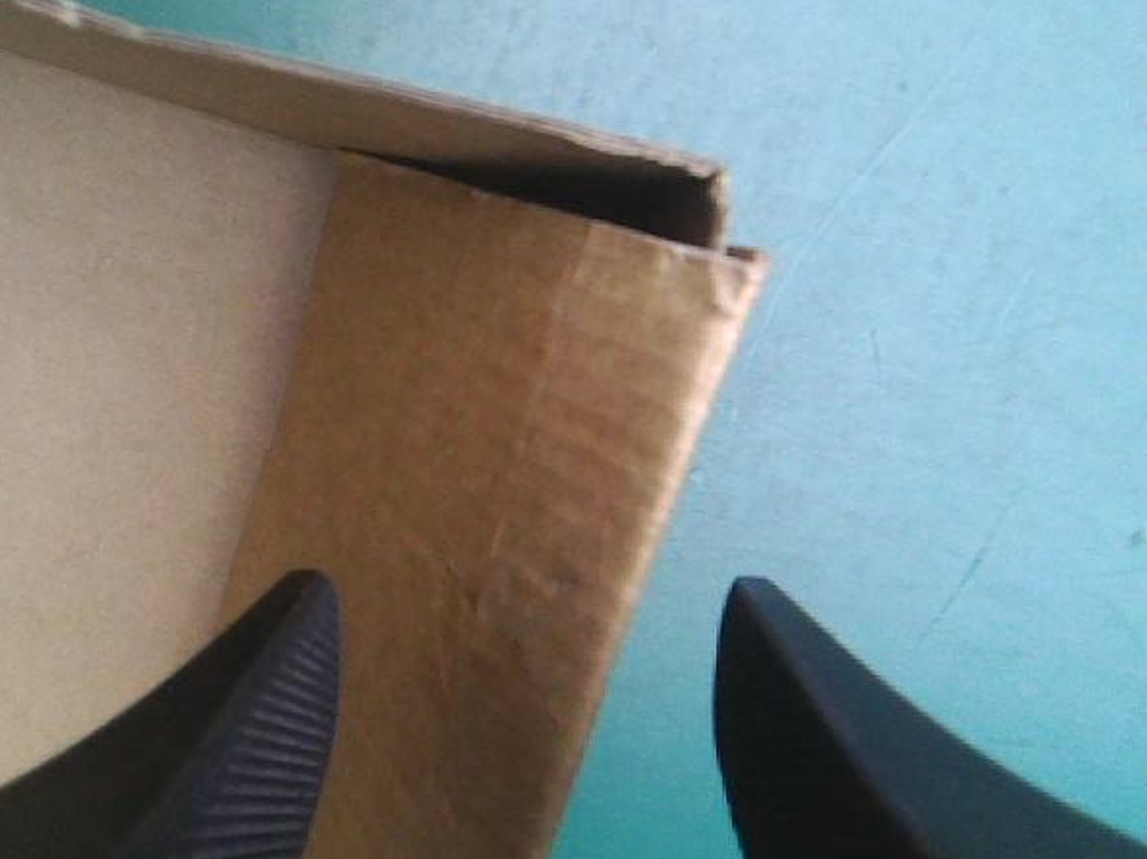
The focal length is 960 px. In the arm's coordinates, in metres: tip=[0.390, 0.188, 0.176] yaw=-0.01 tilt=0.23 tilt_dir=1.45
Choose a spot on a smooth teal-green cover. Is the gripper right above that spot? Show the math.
Smooth teal-green cover: at (922, 454)
Spot straight below the gripper: (529, 643)
Error right in the image ≈ 0.091 m
Error up in the image ≈ 0.007 m
Image right, in the arm's axes = (cos(yaw), sin(yaw)) = (cos(-0.01), sin(-0.01)) = (1.000, -0.010)
Image up, in the arm's axes = (-sin(yaw), cos(yaw)) = (0.010, 1.000)
Move = error right × image right + error up × image up = 0.091 × (1.000, -0.010) + 0.007 × (0.010, 1.000) = (0.091, 0.006) m
New position = tip + move = (0.390, 0.188) + (0.091, 0.006) = (0.481, 0.194) m
Length of the move = √(0.091² + 0.006²) = 0.091 m
Lined up (within 0.02 m)? 0.091 ≥ 0.02, so no
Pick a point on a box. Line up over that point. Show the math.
Box: at (249, 316)
Spot straight below the gripper: (529, 643)
Error right in the image ≈ -0.055 m
Error up in the image ≈ 0.035 m
Image right, in the arm's axes = (cos(yaw), sin(yaw)) = (cos(-0.01), sin(-0.01)) = (1.000, -0.010)
Image up, in the arm's axes = (-sin(yaw), cos(yaw)) = (0.010, 1.000)
Move = error right × image right + error up × image up = -0.055 × (1.000, -0.010) + 0.035 × (0.010, 1.000) = (-0.055, 0.036) m
New position = tip + move = (0.390, 0.188) + (-0.055, 0.036) = (0.335, 0.224) m
Length of the move = √((-0.055)² + 0.036²) = 0.066 m
Lined up already (within 0.02 m)? 0.066 ≥ 0.02, so no
